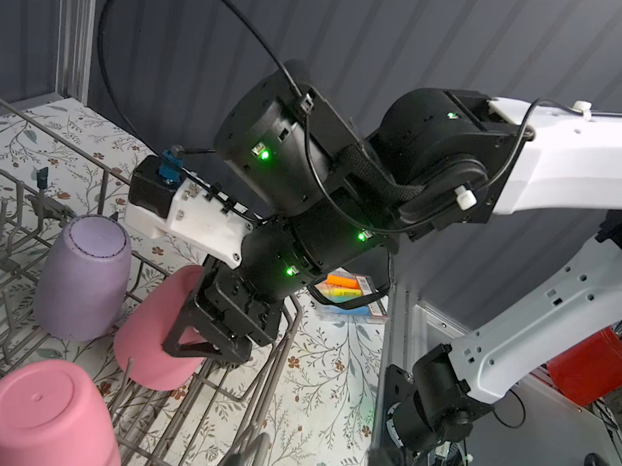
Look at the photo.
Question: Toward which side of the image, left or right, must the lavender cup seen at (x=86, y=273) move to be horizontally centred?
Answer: right

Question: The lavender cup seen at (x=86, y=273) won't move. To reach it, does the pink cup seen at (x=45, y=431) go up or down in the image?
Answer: up

